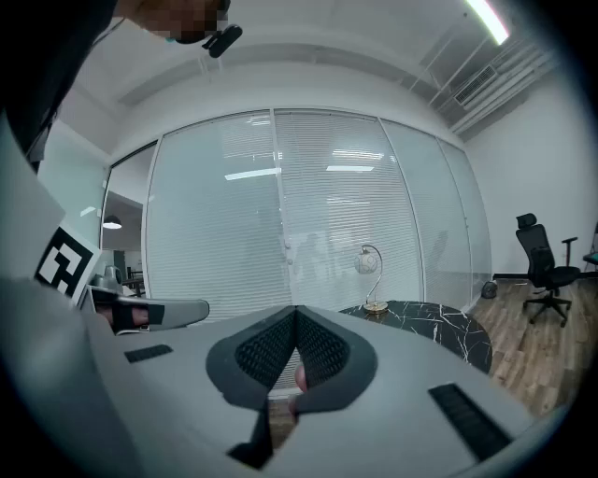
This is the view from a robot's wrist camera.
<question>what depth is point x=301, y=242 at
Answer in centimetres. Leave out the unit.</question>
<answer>89.6</answer>
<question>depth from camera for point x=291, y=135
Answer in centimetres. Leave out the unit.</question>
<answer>99.5</answer>
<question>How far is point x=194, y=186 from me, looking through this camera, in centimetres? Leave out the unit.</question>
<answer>86.5</answer>
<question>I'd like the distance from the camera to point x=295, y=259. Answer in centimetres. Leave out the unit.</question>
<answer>87.9</answer>
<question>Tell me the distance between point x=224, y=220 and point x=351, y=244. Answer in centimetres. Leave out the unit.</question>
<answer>86.4</answer>
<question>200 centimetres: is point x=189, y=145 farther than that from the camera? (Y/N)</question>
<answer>N</answer>
